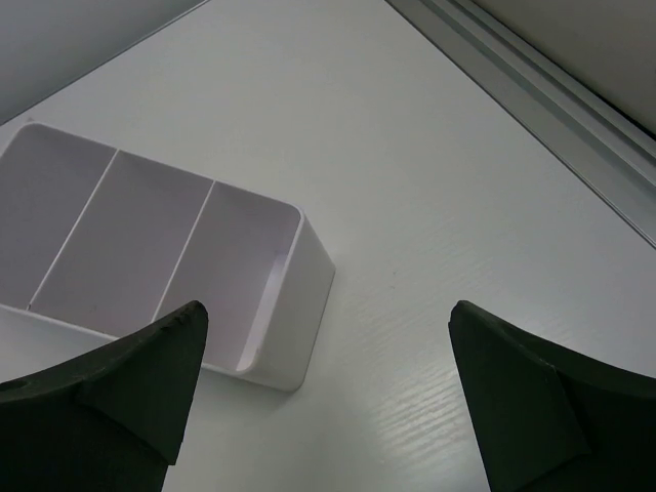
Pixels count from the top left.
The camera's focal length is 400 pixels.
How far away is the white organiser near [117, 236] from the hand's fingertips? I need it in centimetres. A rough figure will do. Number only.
14

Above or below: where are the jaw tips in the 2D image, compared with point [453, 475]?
above

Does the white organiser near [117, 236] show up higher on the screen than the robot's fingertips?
yes

